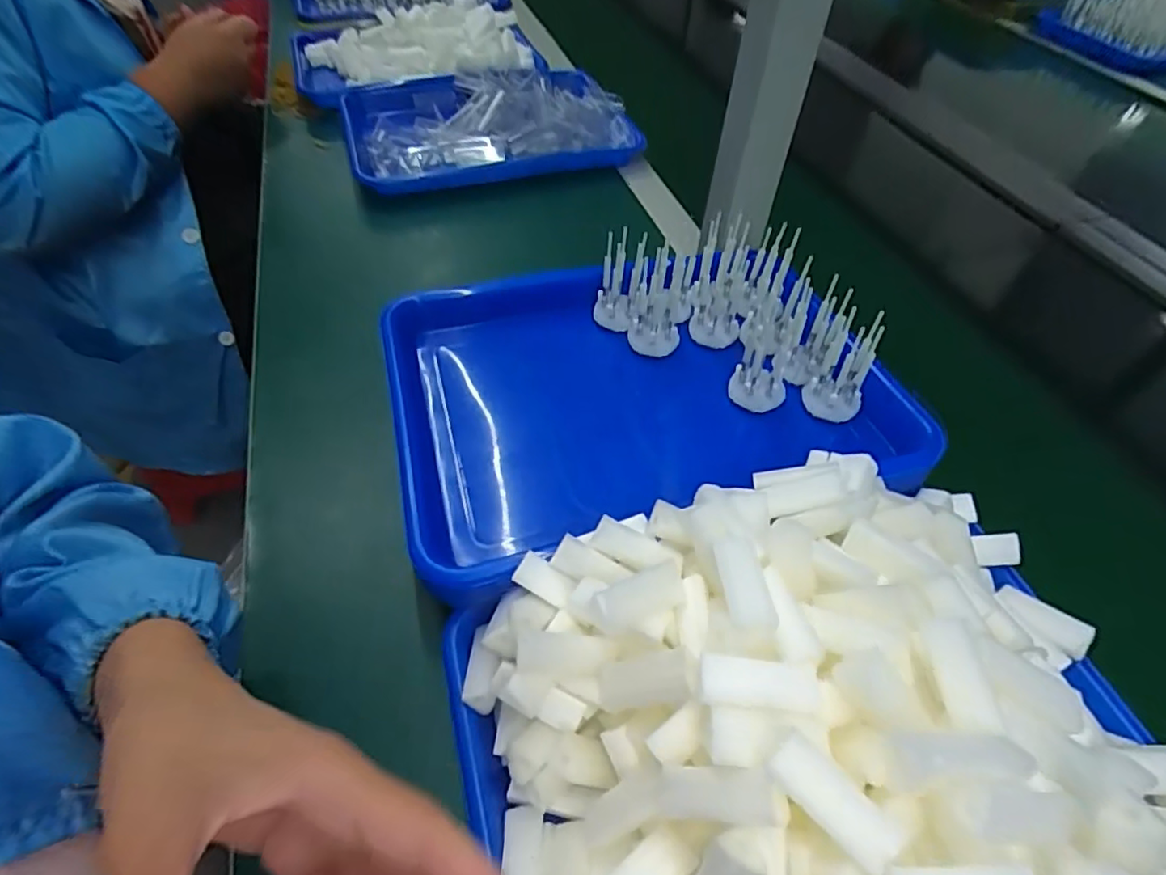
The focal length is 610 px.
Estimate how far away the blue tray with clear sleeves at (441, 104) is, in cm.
75.7
